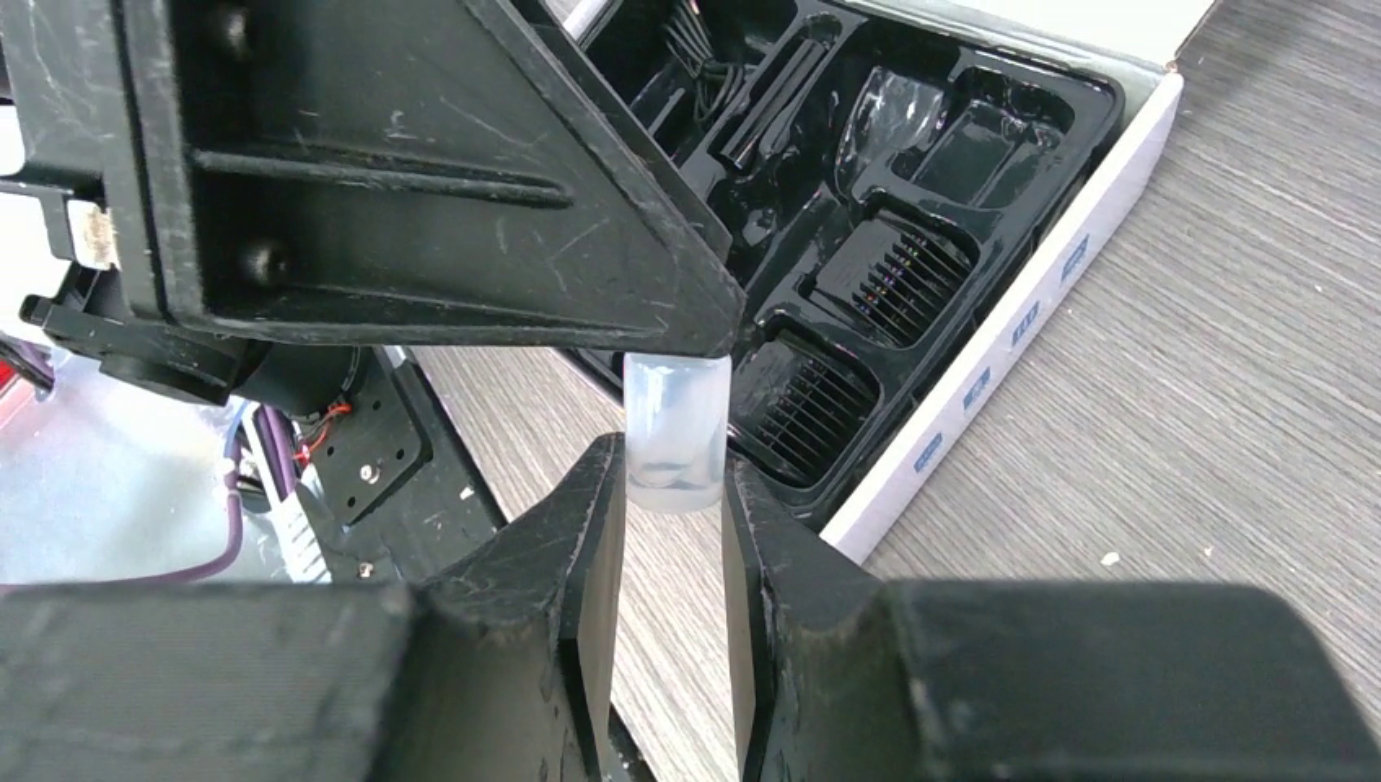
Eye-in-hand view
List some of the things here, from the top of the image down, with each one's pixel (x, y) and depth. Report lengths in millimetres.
1. white cardboard box: [1137, 46], 236 mm
2. black plastic tray: [878, 186], 271 mm

